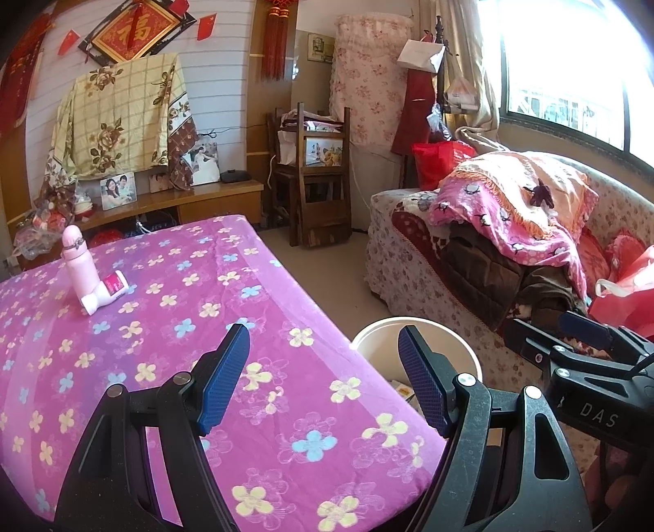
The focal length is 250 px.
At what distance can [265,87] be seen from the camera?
144.6 centimetres

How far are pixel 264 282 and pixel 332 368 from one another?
0.755 ft

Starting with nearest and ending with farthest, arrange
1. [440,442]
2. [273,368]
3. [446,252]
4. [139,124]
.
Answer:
1. [440,442]
2. [273,368]
3. [446,252]
4. [139,124]

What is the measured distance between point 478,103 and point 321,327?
5.200ft

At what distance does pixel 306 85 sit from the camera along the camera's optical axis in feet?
5.224

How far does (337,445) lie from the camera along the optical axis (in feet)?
0.700

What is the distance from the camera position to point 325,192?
5.538 ft

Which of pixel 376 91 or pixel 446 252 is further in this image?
pixel 376 91

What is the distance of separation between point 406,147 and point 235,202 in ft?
3.670

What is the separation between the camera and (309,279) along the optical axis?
1305 millimetres

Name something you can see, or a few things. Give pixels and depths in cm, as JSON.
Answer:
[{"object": "table", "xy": [286, 287], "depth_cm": 46.5}]

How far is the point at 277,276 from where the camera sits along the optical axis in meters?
0.495

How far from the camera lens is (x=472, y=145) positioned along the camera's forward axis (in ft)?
3.409

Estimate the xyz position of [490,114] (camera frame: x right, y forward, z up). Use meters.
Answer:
(1.038, 1.098, 0.953)

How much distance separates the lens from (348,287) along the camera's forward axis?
1257mm

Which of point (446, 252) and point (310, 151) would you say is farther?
point (310, 151)

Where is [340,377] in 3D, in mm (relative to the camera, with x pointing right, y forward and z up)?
(21, 295, -137)

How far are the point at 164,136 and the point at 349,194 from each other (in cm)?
123.6
